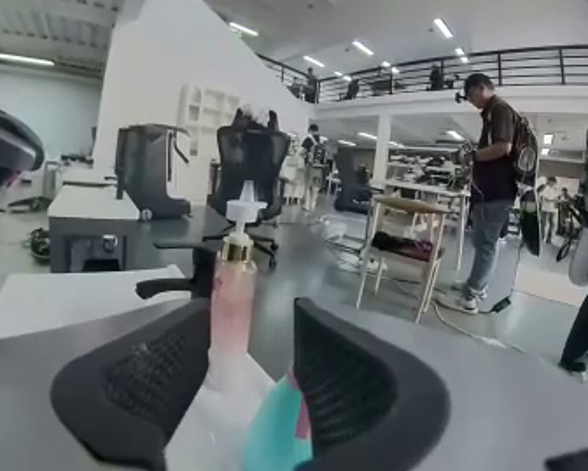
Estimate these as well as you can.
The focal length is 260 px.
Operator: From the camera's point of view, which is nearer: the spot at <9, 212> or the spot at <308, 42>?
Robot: the spot at <9, 212>
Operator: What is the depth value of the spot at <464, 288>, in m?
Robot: 1.79 m
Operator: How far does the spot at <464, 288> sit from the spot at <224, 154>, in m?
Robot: 1.97 m
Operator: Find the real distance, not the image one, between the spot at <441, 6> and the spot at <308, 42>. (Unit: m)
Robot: 3.96 m
